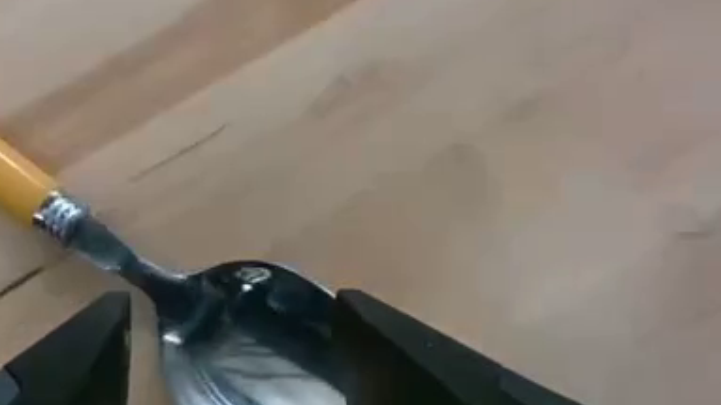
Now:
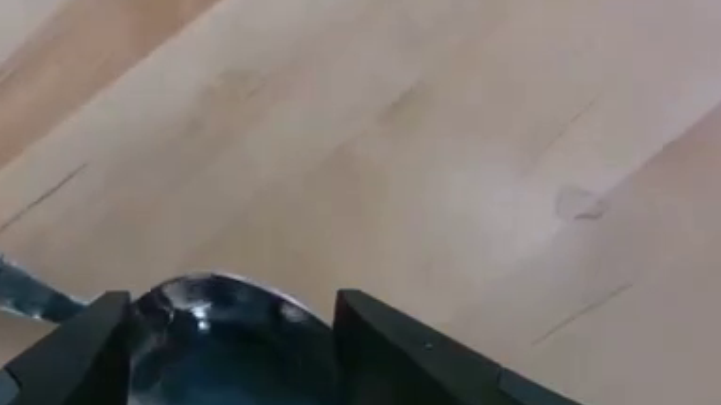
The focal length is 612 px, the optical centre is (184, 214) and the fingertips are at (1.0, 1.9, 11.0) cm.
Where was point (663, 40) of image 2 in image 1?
out of view
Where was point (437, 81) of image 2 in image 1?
[554, 96]
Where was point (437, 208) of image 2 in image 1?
[538, 213]
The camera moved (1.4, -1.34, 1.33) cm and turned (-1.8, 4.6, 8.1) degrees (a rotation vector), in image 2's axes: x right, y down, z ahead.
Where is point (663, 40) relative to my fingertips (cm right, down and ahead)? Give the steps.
Match in image 1: out of view, so can't triangulate
Estimated depth ≈ 12.7 cm
Right of the camera ≈ 10.1 cm
Down from the camera ≈ -3.7 cm
From the fingertips = (right, down, depth) − fingertips = (10.1, -3.7, 12.7) − (1.0, 1.9, 11.0) = (9.1, -5.6, 1.7) cm
Between the fingers? no
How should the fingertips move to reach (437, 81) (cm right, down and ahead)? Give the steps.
Match in image 1: (554, 96)
Lens distortion: small
Without the rotation = (554, 96) rotated by (1.8, -4.6, -8.1) degrees = (472, 35)
Disparity in y = 35 − 81 = -46 px
Pixels from centre = 35 − 214 = -179 px
Depth = (focal length × move down − pixels from centre × move ahead) / disparity = (612 × (-1.34) − (-179) × 1.33) / (-46) = (-820.08 − (-238.07)) / (-46) = -582.01 / (-46) = 12.7 cm
Right of the camera = (x − centre x) × depth / focal length = (437 − 184) × 12.7 / 612 = 5.3 cm
Down from the camera = (y − centre y) × depth / focal length = (81 − 214) × 12.7 / 612 = -2.8 cm
From the fingertips = (right, down, depth) − fingertips = (5.3, -2.8, 12.7) − (1.0, 1.9, 11.0) = (4.3, -4.7, 1.7) cm
Between the fingers? no
